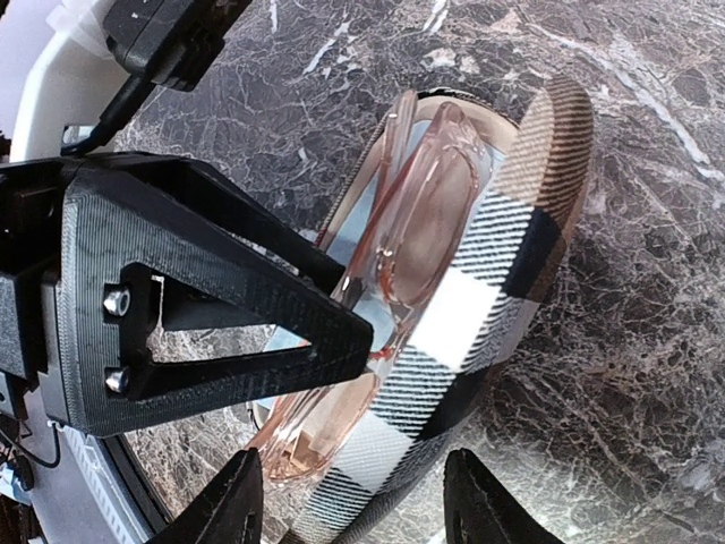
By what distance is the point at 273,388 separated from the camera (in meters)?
0.092

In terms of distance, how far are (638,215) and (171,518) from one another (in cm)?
32.7

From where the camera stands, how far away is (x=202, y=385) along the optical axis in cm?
8.6

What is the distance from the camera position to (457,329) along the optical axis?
6.9 centimetres

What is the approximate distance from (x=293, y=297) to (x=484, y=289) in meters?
0.040

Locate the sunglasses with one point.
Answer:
(425, 227)

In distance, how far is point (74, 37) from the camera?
7.0 centimetres

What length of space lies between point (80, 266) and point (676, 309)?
169mm

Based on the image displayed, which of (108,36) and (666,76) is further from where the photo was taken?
(666,76)

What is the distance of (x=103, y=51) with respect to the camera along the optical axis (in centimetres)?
8.2

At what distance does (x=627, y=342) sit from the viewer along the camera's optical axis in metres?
0.109

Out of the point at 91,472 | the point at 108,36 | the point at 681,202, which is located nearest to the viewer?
the point at 108,36

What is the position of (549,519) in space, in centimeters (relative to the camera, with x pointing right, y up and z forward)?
(7.4, -9.3, 11.3)

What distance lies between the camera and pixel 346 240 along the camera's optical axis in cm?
14.6

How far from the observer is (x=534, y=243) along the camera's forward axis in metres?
0.065

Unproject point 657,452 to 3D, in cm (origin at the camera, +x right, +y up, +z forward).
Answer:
(10.7, -6.3, 9.7)

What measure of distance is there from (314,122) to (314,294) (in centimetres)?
12.9

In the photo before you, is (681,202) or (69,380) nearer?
(69,380)

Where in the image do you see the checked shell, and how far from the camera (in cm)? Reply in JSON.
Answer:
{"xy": [487, 283], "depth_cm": 6.7}
